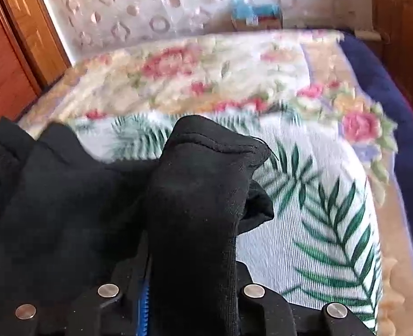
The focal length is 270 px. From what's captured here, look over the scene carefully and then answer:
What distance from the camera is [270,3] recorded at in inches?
65.07

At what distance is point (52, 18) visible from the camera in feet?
6.03

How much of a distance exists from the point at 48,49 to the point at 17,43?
3.175ft

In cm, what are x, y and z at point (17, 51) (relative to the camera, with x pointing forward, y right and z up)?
(104.2, -87.8, 56.4)

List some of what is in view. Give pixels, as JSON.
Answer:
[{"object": "black garment", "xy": [58, 204]}]

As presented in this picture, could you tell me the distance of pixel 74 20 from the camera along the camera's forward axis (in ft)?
6.15

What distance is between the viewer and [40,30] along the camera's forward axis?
1.73 metres

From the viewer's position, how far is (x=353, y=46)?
1.12 meters

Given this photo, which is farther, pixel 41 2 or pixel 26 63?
pixel 41 2

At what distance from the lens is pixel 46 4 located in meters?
1.73

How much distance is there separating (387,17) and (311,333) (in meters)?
1.89

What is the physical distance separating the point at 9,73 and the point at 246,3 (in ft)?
4.96

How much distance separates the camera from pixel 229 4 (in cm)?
171.3

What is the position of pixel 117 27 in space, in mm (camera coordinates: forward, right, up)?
(1915, -657, 1088)

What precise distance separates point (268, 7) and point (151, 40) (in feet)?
2.96

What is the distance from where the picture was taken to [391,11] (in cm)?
120.2
